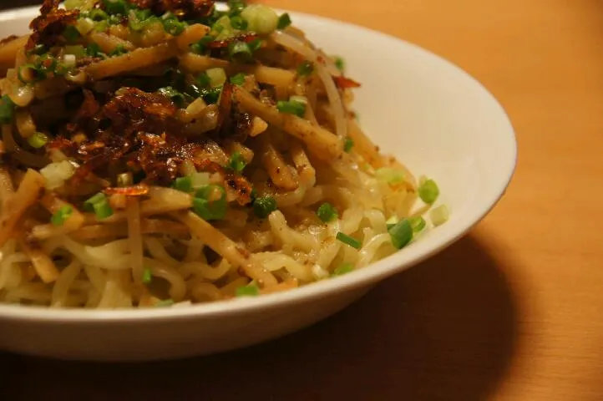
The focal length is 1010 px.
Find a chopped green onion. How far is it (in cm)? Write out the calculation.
Pixel: (260, 19)
Endpoints: (243, 10), (277, 27)
Apparent size = √((277 - 243)² + (27 - 10)²) = 38 px
Actual size ≈ 1.4 cm
Distance from the camera = focal length × actual size / apparent size = 1010 × 1.4 / 38 = 37.2 cm
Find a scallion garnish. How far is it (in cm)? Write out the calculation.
Pixel: (210, 202)
Endpoints: (210, 220), (211, 185)
Apparent size = √((211 - 210)² + (220 - 185)²) = 35 px
Actual size ≈ 1.2 cm
Distance from the camera = focal length × actual size / apparent size = 1010 × 1.2 / 35 = 34.6 cm
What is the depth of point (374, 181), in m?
0.396
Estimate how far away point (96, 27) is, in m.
0.366
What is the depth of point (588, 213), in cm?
42.8
